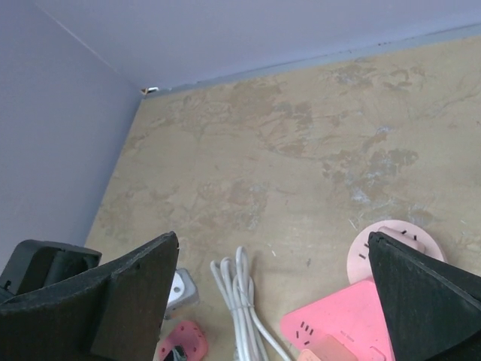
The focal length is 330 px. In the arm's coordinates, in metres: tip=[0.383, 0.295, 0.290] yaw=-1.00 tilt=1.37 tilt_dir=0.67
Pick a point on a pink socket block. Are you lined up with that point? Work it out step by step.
Pink socket block: pixel (343, 316)
Going straight down, the gripper lands at: (388, 319)
Offset right in the image ≈ -0.036 m
Offset up in the image ≈ 0.000 m
Image right, in the arm's axes = (cos(yaw), sin(yaw)) = (cos(-1.00), sin(-1.00)) = (0.540, -0.841)
Image up, in the arm's axes = (-sin(yaw), cos(yaw)) = (0.841, 0.540)
Move = offset right * image right + offset up * image up = -0.036 * (0.540, -0.841) + 0.000 * (0.841, 0.540) = (-0.019, 0.030) m
New position = tip + move = (0.383, 0.295) + (-0.019, 0.030) = (0.364, 0.325) m
Length of the move = sqrt((-0.019)^2 + 0.030^2) = 0.036 m
Lined up (within 0.02 m)? 0.036 >= 0.02, so no
